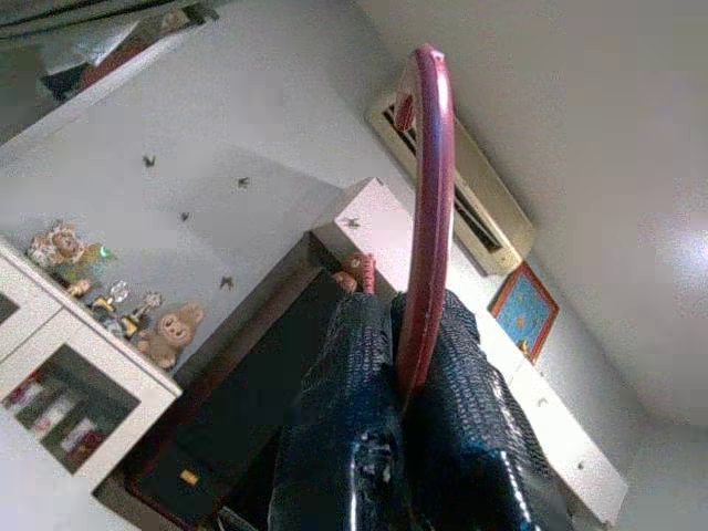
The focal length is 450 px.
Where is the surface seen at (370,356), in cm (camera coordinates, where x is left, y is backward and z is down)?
(-0.2, -6.4, 1.4)

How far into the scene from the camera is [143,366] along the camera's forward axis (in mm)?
1137

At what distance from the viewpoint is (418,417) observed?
0.062 meters

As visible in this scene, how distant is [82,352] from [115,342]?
7.4 centimetres

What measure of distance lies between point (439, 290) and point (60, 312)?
4.086 feet

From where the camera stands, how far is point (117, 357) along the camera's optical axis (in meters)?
1.108

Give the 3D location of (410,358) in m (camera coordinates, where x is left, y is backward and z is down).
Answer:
(-0.008, -0.062, 0.014)

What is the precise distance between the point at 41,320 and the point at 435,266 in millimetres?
1253

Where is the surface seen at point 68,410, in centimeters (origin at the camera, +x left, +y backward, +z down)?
(70.0, -106.7, 36.7)

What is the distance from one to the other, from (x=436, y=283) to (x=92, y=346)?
4.062 feet

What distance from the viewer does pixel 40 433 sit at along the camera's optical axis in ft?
3.391

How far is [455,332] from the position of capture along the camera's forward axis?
0.233 ft

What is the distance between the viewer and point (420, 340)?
62 millimetres

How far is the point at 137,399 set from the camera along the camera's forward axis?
1.117 metres

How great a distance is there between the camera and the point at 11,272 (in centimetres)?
102.9

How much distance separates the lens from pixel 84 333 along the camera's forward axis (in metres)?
1.081

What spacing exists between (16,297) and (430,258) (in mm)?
1264
